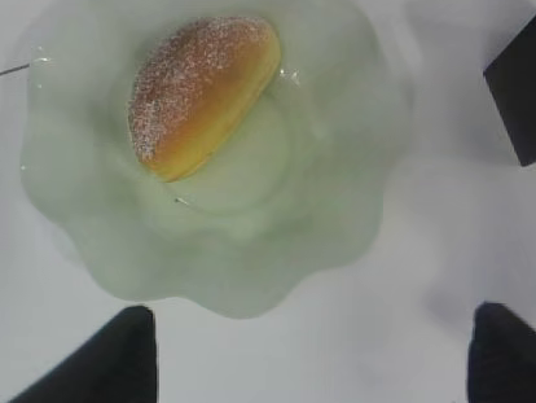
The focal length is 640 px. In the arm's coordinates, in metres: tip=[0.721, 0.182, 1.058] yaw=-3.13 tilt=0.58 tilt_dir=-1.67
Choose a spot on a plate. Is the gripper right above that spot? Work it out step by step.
Plate: at (284, 206)
Going straight down, the gripper lands at: (272, 328)
Offset right in the image ≈ 0.006 m
Offset up in the image ≈ 0.076 m
Image right, in the arm's axes = (cos(yaw), sin(yaw)) = (cos(-3.13), sin(-3.13)) = (-1.000, -0.012)
Image up, in the arm's axes = (-sin(yaw), cos(yaw)) = (0.012, -1.000)
Move = offset right * image right + offset up * image up = 0.006 * (-1.000, -0.012) + 0.076 * (0.012, -1.000) = (-0.005, -0.076) m
Goal = tip + move = (0.721, 0.182) + (-0.005, -0.076) = (0.716, 0.106) m
Distance to move = sqrt((-0.005)^2 + (-0.076)^2) = 0.076 m
Lined up (within 0.02 m)? 0.076 >= 0.02, so no
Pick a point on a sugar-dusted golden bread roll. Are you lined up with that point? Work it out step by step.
Sugar-dusted golden bread roll: at (206, 74)
Going straight down, the gripper lands at: (272, 328)
Offset right in the image ≈ -0.041 m
Offset up in the image ≈ 0.138 m
Image right, in the arm's axes = (cos(yaw), sin(yaw)) = (cos(-3.13), sin(-3.13)) = (-1.000, -0.012)
Image up, in the arm's axes = (-sin(yaw), cos(yaw)) = (0.012, -1.000)
Move = offset right * image right + offset up * image up = -0.041 * (-1.000, -0.012) + 0.138 * (0.012, -1.000) = (0.043, -0.138) m
Goal = tip + move = (0.721, 0.182) + (0.043, -0.138) = (0.764, 0.044) m
Distance to move = sqrt(0.043^2 + (-0.138)^2) = 0.145 m
Lined up (within 0.02 m)? 0.145 >= 0.02, so no
